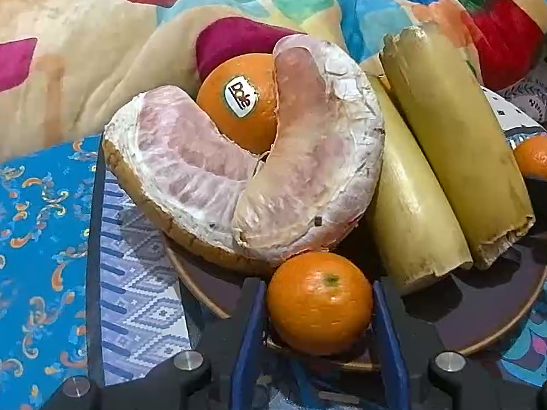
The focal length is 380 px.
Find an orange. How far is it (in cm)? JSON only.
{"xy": [319, 297], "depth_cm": 10.5}
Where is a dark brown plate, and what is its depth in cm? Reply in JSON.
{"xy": [474, 306], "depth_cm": 14.4}
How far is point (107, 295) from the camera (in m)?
0.148
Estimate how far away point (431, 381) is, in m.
0.073
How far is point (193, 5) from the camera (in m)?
0.384
